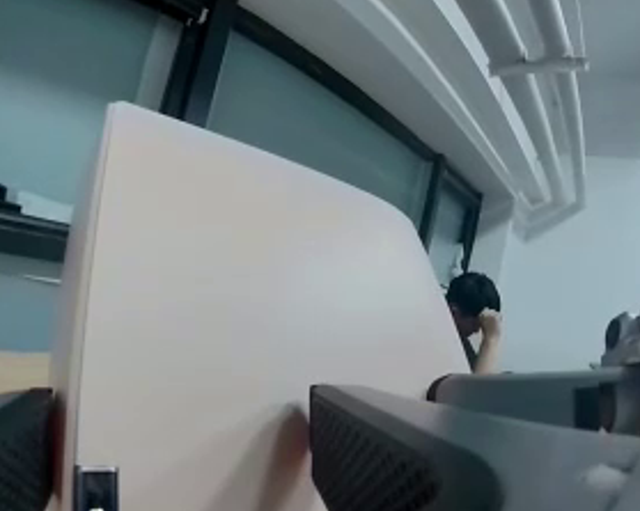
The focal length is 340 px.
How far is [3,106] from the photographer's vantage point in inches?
23.02

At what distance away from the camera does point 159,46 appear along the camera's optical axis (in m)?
0.878

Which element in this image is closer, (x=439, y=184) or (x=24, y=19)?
(x=24, y=19)

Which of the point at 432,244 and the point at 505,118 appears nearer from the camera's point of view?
the point at 505,118

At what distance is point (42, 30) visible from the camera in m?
0.607

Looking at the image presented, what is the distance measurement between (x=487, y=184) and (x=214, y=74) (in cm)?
231.5

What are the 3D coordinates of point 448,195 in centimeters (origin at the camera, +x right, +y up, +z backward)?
(94.2, 41.5, -260.0)

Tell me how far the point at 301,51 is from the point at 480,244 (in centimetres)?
226.0

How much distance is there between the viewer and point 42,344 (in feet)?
2.567

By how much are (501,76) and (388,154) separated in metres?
0.683

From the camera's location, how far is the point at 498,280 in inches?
110.53

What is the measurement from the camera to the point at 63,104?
0.704 metres

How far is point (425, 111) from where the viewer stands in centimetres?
165.0

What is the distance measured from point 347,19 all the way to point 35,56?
97.2cm

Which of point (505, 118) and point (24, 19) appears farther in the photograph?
point (505, 118)

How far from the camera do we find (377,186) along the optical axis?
1882 mm

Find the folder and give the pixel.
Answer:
[216,310]

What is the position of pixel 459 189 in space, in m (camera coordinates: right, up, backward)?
(1.026, 0.460, -2.584)
